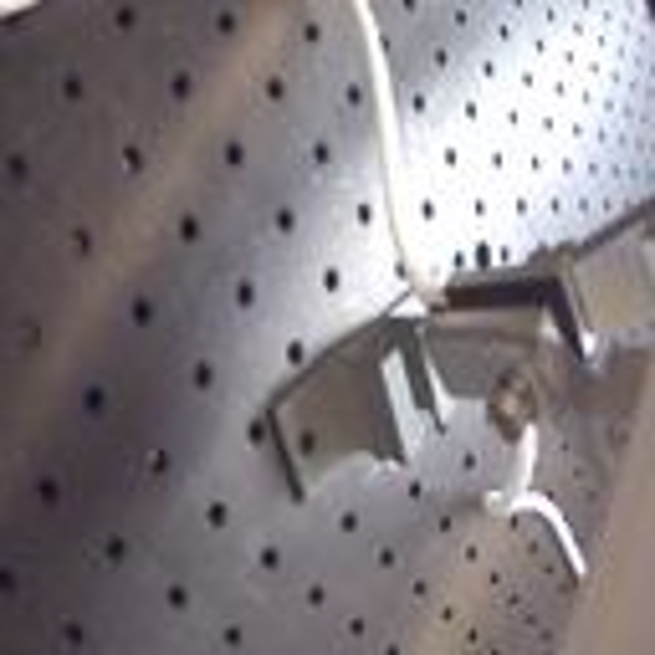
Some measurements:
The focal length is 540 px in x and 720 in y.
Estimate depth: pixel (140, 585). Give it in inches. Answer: 6.3
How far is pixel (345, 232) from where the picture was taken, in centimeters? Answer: 20.2
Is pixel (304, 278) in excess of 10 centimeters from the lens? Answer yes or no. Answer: yes
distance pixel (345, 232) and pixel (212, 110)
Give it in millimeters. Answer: 62
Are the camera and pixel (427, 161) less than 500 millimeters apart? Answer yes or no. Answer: yes
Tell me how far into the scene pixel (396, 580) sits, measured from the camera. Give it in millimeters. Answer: 224
